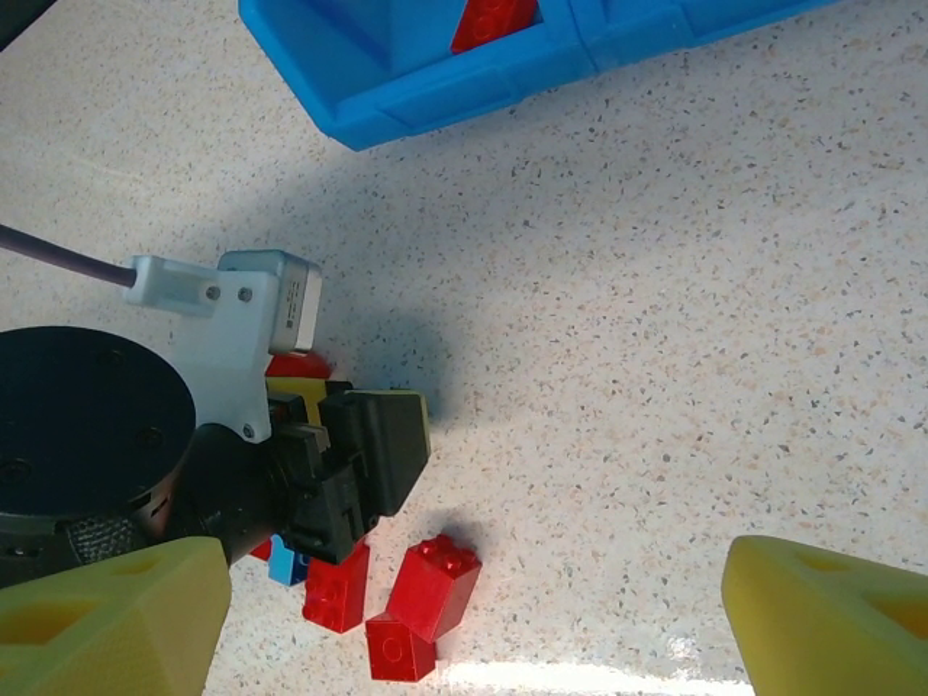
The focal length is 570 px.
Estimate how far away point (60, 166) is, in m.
0.573
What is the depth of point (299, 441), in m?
0.225
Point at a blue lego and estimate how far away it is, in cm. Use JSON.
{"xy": [287, 566], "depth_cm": 33.9}
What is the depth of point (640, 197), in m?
0.286
